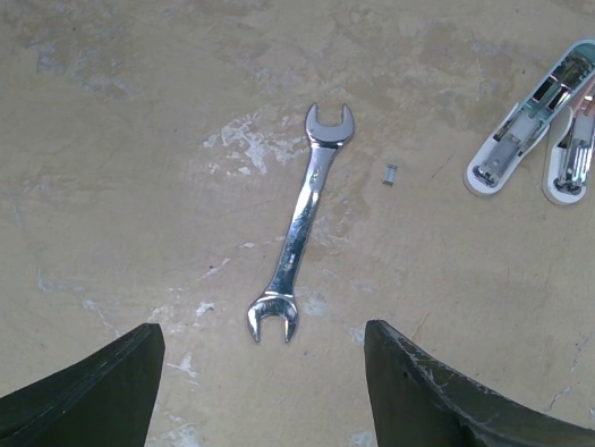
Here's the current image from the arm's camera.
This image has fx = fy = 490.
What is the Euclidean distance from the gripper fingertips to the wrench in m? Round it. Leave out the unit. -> 0.17
